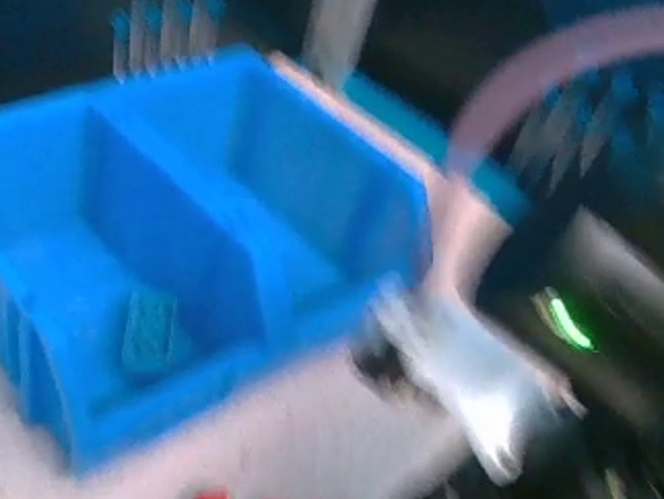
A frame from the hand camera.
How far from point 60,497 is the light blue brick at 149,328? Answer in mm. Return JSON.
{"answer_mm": 140}
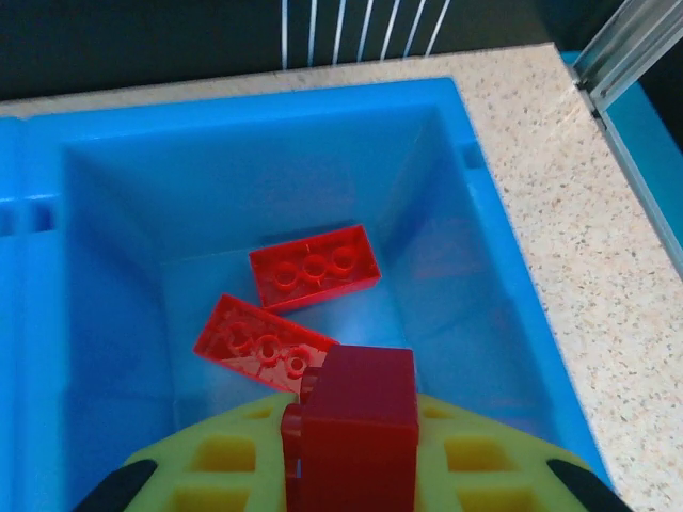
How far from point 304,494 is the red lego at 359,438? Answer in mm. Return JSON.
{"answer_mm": 15}
